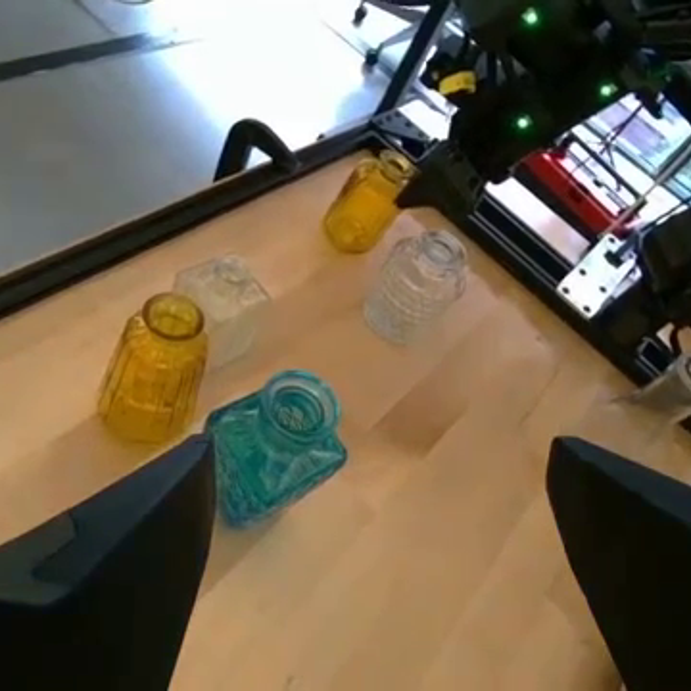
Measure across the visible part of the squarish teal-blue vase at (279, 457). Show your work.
Physical size ≈ 6.9 cm
Edge pixels: (244, 396), (301, 496)
Size in the image = √((301 - 244)² + (496 - 396)²) = 115 px
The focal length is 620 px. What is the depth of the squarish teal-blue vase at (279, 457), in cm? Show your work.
Depth = focal length × physical size / size in the image = 620 × 6.9 / 115 = 37.2 cm
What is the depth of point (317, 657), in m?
0.40
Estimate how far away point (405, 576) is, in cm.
45.3
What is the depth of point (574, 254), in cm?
77.8
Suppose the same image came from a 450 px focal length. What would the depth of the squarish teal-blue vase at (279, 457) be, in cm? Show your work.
Depth = focal length × physical size / size in the image = 450 × 6.9 / 115 = 27.0 cm
